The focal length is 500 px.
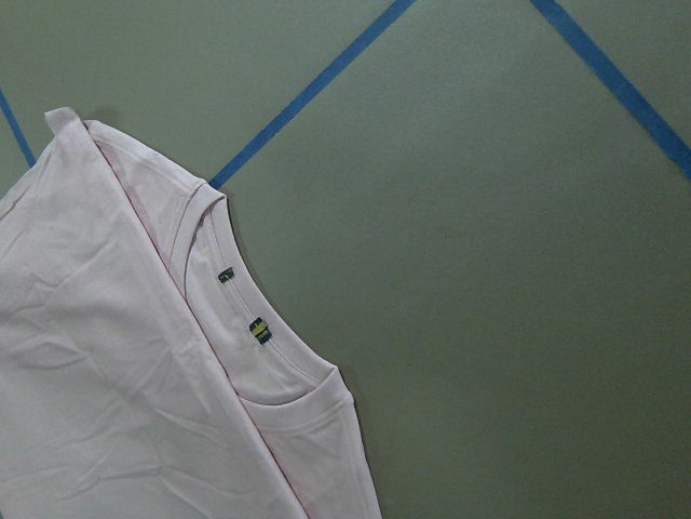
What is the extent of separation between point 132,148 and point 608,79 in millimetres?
350

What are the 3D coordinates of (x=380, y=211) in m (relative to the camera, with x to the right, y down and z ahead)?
(0.022, -0.030, 0.325)

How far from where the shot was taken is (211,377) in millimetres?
375

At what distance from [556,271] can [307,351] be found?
0.553 feet

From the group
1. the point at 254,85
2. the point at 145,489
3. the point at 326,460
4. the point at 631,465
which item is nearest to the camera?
the point at 631,465

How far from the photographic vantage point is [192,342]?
384 mm

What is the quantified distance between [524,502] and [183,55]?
39.3 centimetres

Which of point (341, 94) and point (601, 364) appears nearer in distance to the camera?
point (601, 364)

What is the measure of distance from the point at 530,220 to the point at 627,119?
0.237ft

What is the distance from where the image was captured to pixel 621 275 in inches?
10.56

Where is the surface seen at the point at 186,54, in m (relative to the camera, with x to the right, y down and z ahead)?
(-0.126, -0.159, 0.391)

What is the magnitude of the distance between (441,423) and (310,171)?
0.609 ft

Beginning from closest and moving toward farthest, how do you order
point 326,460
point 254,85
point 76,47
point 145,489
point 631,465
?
point 631,465, point 326,460, point 254,85, point 145,489, point 76,47

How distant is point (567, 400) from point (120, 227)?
0.358 meters

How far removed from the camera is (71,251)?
1.447ft

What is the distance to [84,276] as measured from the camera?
434 mm

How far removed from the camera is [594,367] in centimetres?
27.3

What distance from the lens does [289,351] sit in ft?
1.146

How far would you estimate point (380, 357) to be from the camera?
12.72 inches

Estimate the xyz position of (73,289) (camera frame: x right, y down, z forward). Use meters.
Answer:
(-0.240, 0.028, 0.439)

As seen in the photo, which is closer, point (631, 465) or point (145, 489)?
point (631, 465)

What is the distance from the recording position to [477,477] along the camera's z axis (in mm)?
297
